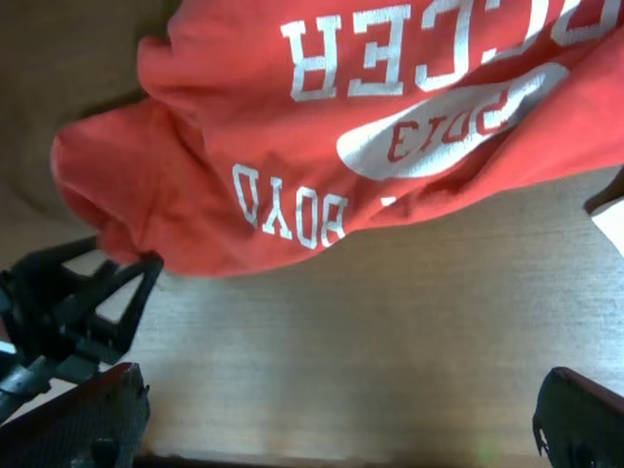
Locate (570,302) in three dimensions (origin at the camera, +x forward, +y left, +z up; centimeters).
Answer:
(28.2, -18.1, -4.8)

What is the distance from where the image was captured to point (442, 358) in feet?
1.093

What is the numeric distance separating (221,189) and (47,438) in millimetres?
276

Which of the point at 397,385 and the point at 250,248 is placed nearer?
the point at 250,248

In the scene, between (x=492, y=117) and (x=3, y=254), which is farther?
(x=3, y=254)

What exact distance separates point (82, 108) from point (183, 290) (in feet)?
0.569

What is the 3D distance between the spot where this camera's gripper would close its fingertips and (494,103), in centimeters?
19.9

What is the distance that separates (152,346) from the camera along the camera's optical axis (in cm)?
43.8

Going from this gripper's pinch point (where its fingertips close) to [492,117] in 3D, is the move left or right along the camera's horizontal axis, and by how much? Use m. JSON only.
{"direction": "right", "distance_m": 0.095}

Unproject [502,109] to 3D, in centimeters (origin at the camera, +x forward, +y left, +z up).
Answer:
(22.8, -10.7, 6.9)

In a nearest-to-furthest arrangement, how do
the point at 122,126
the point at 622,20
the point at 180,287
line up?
the point at 622,20, the point at 122,126, the point at 180,287

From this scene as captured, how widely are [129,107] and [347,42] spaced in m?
0.180

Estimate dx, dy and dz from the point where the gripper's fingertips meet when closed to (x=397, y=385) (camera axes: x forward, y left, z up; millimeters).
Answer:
(264, -67, -96)

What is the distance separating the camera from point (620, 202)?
23.9 centimetres

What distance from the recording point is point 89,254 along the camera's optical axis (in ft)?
1.133

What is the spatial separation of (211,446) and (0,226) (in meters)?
0.315

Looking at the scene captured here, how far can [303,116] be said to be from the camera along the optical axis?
28.2 cm

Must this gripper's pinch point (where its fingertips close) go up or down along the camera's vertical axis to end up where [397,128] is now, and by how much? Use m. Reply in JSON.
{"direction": "up", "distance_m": 0.103}

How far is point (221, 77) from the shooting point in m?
0.297

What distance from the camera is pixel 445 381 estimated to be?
0.341 m

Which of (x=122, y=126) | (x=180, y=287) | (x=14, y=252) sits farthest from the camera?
(x=14, y=252)

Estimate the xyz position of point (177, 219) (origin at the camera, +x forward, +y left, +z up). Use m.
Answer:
(0.351, 0.109, 0.012)

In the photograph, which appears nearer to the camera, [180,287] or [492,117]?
[492,117]

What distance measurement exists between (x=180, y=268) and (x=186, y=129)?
0.115 meters

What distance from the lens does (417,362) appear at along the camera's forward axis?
34.2 centimetres

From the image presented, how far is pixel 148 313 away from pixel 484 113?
351 millimetres

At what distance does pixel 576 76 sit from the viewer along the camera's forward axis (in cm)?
20.4
